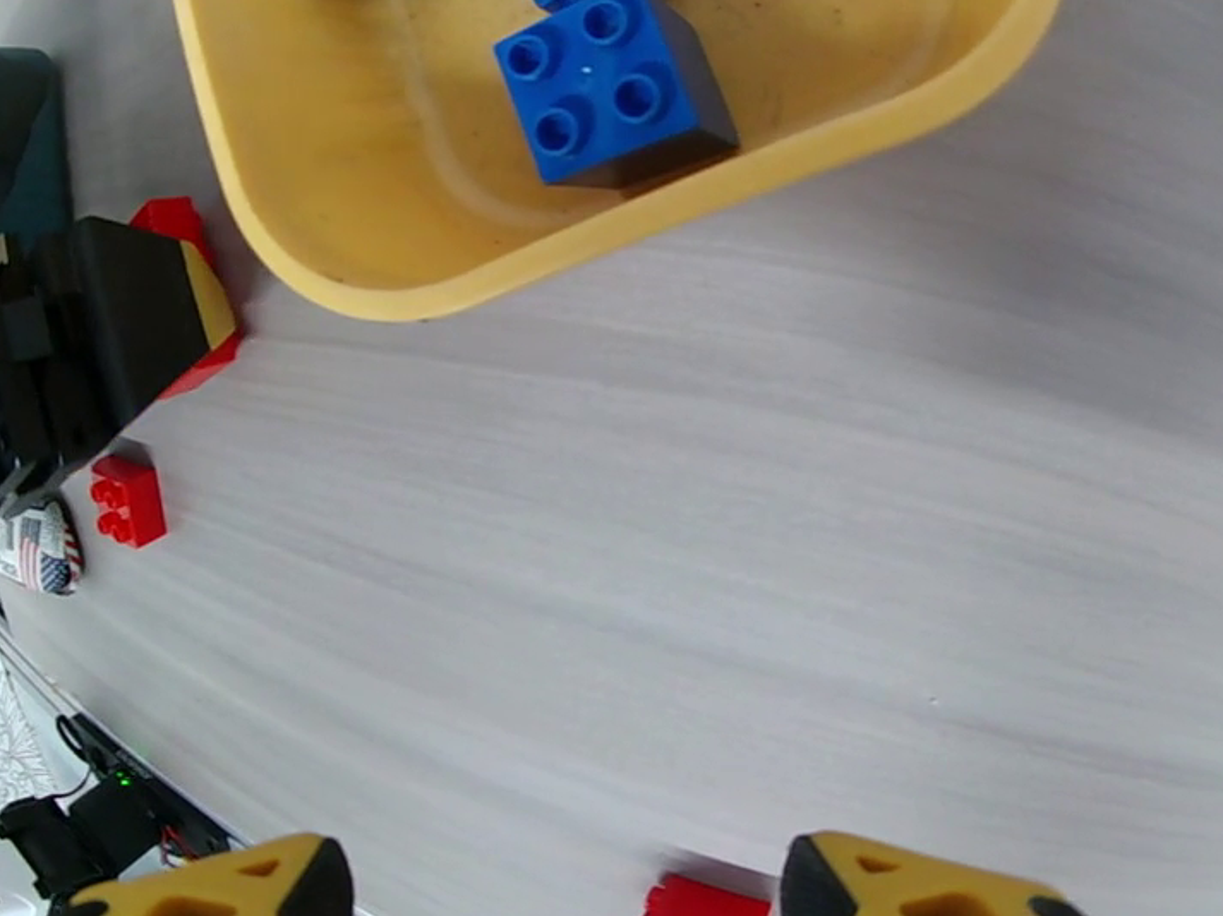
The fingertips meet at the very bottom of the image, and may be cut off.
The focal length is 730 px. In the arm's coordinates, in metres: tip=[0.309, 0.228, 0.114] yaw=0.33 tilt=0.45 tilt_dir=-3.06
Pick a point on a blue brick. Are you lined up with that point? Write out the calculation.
Blue brick: at (618, 103)
Going straight down, the gripper lands at: (760, 582)
Error right in the picture ≈ -0.019 m
Error up in the picture ≈ 0.105 m
Picture right, in the arm's axes = (cos(yaw), sin(yaw)) = (cos(0.33), sin(0.33)) = (0.946, 0.324)
Picture up, in the arm's axes = (-sin(yaw), cos(yaw)) = (-0.324, 0.946)
Move = error right · picture right + error up · picture up = -0.019 · (0.946, 0.324) + 0.105 · (-0.324, 0.946) = (-0.052, 0.093) m
New position = tip + move = (0.309, 0.228) + (-0.052, 0.093) = (0.257, 0.321) m
Length of the move = √((-0.052)² + 0.093²) = 0.107 m
Lined up (within 0.02 m)? 0.107 ≥ 0.02, so no
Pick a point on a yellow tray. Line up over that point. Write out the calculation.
Yellow tray: at (379, 182)
Going straight down, the gripper lands at: (760, 582)
Error right in the picture ≈ -0.082 m
Error up in the picture ≈ 0.097 m
Picture right, in the arm's axes = (cos(yaw), sin(yaw)) = (cos(0.33), sin(0.33)) = (0.946, 0.324)
Picture up, in the arm's axes = (-sin(yaw), cos(yaw)) = (-0.324, 0.946)
Move = error right · picture right + error up · picture up = -0.082 · (0.946, 0.324) + 0.097 · (-0.324, 0.946) = (-0.109, 0.065) m
New position = tip + move = (0.309, 0.228) + (-0.109, 0.065) = (0.200, 0.293) m
Length of the move = √((-0.109)² + 0.065²) = 0.127 m
Lined up before the move (within 0.02 m)? 0.127 ≥ 0.02, so no
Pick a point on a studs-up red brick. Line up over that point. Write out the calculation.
Studs-up red brick: at (122, 491)
Going straight down, the gripper lands at: (760, 582)
Error right in the picture ≈ -0.257 m
Error up in the picture ≈ -0.003 m
Picture right, in the arm's axes = (cos(yaw), sin(yaw)) = (cos(0.33), sin(0.33)) = (0.946, 0.324)
Picture up, in the arm's axes = (-sin(yaw), cos(yaw)) = (-0.324, 0.946)
Move = error right · picture right + error up · picture up = -0.257 · (0.946, 0.324) + (-0.003) · (-0.324, 0.946) = (-0.242, -0.086) m
New position = tip + move = (0.309, 0.228) + (-0.242, -0.086) = (0.067, 0.142) m
Length of the move = √((-0.242)² + (-0.086)²) = 0.257 m
Lined up before the move (within 0.02 m)? 0.257 ≥ 0.02, so no
